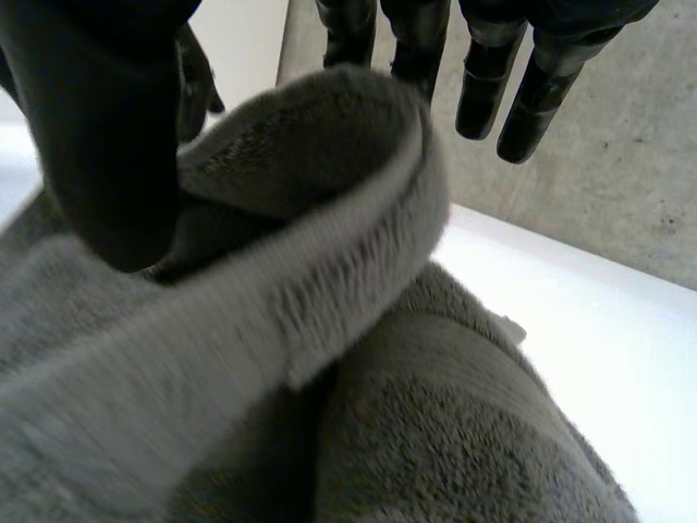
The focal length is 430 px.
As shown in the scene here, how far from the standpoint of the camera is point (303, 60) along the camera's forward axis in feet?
2.982

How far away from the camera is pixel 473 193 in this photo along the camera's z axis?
735mm

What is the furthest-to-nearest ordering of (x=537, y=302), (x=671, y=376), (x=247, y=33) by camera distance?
(x=247, y=33) > (x=537, y=302) > (x=671, y=376)

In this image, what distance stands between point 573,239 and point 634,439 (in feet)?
1.329

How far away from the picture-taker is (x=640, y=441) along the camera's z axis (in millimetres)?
305

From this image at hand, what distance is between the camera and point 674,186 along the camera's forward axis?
56.6 centimetres

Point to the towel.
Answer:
(327, 217)

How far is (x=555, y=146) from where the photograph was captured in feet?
2.116

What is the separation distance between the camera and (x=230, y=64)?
84.5 centimetres

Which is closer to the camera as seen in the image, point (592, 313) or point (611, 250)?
point (592, 313)

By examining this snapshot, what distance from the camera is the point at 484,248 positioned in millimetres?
567

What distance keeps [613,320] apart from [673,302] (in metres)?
0.142

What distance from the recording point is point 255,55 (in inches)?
34.71

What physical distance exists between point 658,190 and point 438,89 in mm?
368

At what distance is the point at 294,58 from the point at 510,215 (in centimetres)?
56.7

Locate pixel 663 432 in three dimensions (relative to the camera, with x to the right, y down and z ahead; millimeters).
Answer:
(237, 130, 316)

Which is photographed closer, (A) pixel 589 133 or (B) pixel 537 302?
(B) pixel 537 302

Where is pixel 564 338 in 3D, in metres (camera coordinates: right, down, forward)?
(0.206, 0.075, 0.401)
